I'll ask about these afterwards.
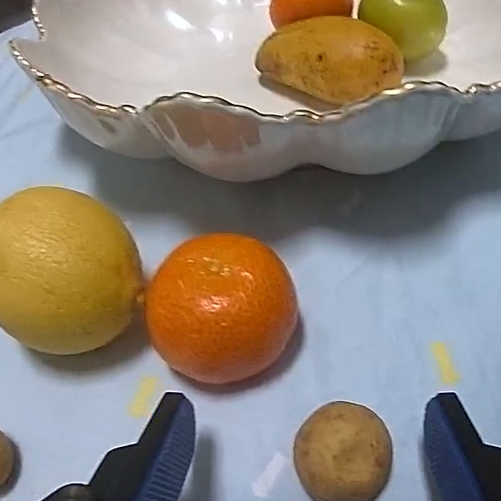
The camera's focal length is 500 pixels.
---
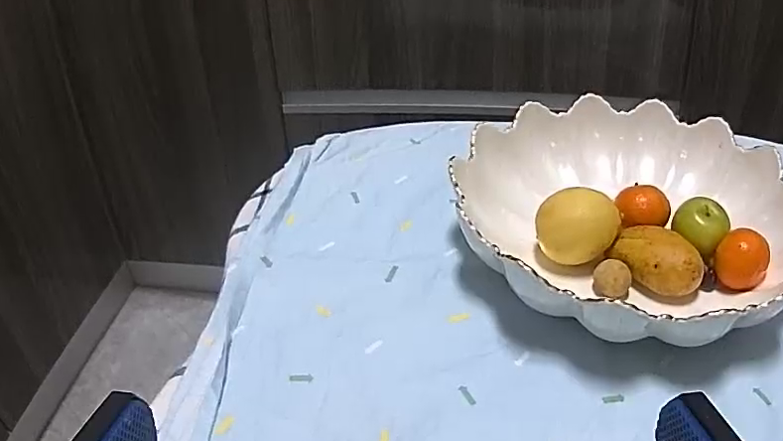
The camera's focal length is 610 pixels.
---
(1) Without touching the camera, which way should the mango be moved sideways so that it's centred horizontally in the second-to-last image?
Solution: left
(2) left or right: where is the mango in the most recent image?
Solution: right
